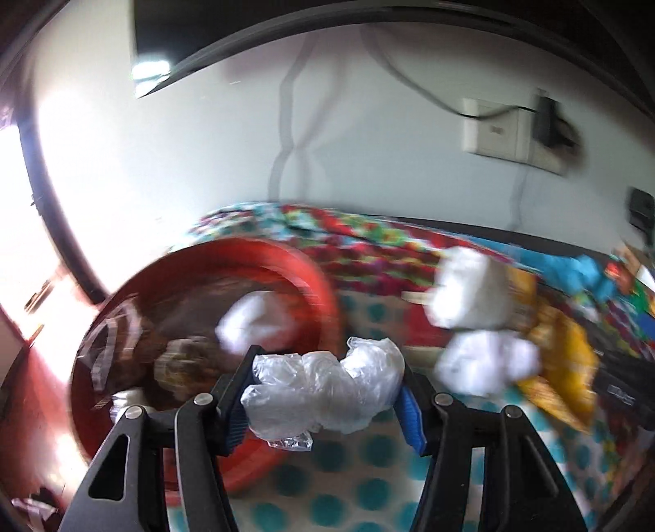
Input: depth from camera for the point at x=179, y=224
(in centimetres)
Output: 58.4
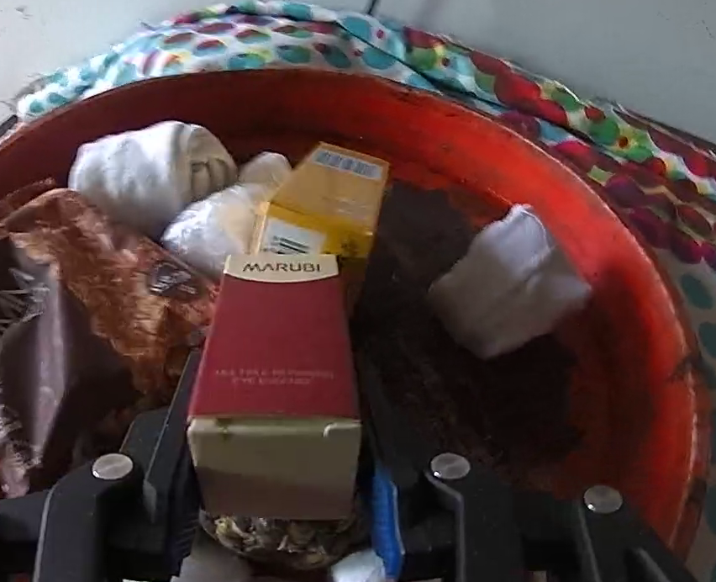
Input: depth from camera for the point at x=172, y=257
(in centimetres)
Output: 16.7
